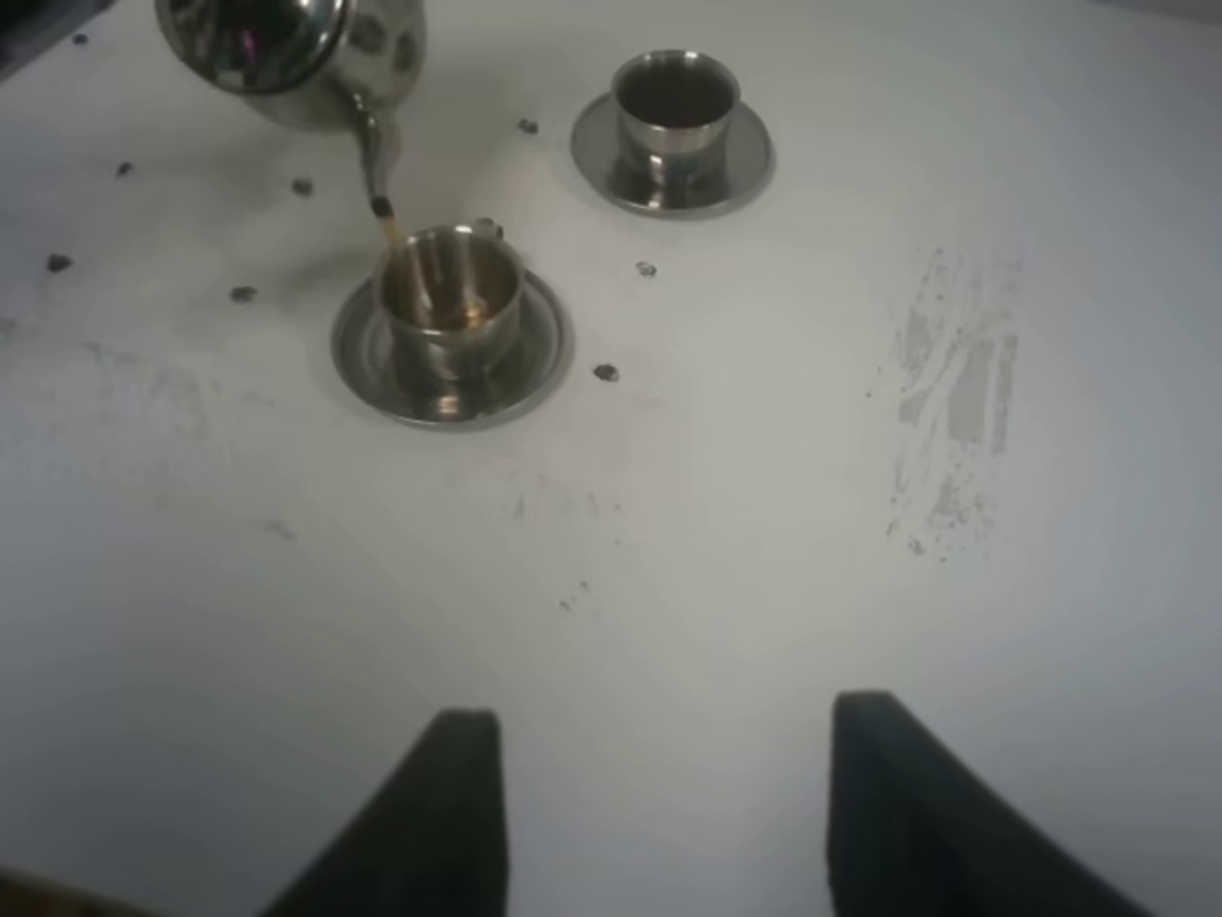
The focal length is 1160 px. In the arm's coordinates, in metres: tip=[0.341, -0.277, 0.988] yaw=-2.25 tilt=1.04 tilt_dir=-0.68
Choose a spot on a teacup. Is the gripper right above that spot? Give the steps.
Teacup: pixel (453, 287)
Spot straight below the gripper: below the picture
Offset right in the picture ~ -0.059 m
Offset up in the picture ~ 0.296 m
Picture right, in the arm's axes = (cos(yaw), sin(yaw)) = (cos(-2.25), sin(-2.25)) = (-0.628, -0.778)
Picture up, in the arm's axes = (-sin(yaw), cos(yaw)) = (0.778, -0.628)
Move = offset right * picture right + offset up * picture up = -0.059 * (-0.628, -0.778) + 0.296 * (0.778, -0.628) = (0.267, -0.140) m
Goal = tip + move = (0.341, -0.277) + (0.267, -0.140) = (0.608, -0.417) m
Length of the move = sqrt(0.267**2 + (-0.140)**2) = 0.301 m
Lined up (within 0.02 m)? 0.301 >= 0.02, so no
